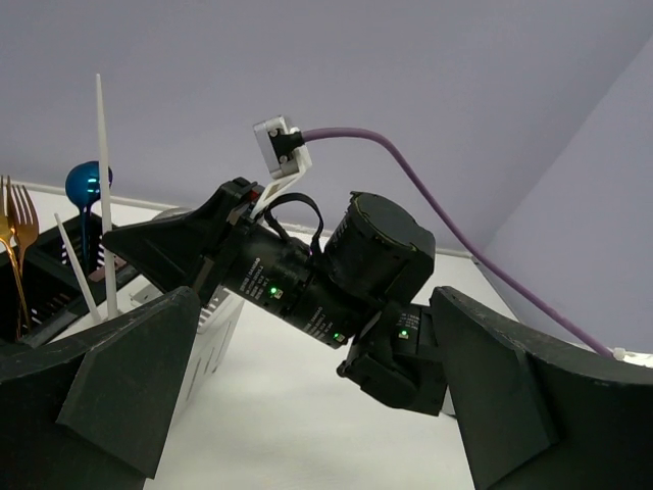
Input: What distance along the pointing axis separates the jaws from the blue spoon located at [83, 181]?
A) 10.3 inches
B) 17.9 inches
Output: A
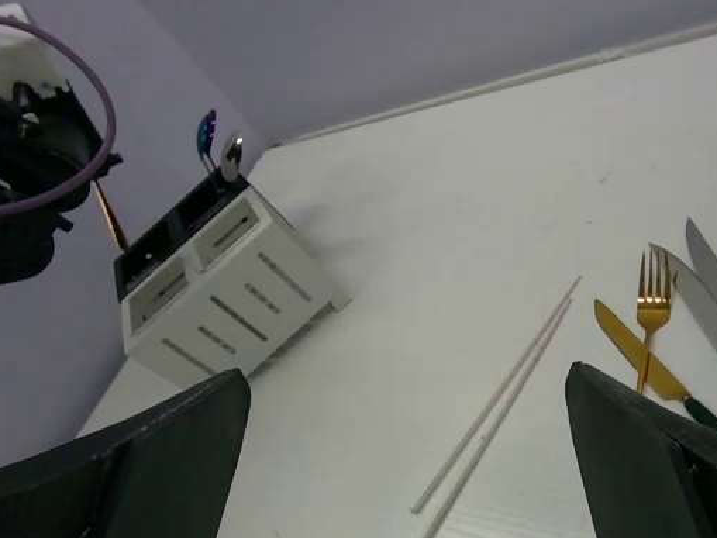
Input: What distance along the pointing axis separates the jaws from the gold knife located at [662, 380]?
A) 4.7 inches
B) 2.2 inches
C) 1.0 inches
Output: A
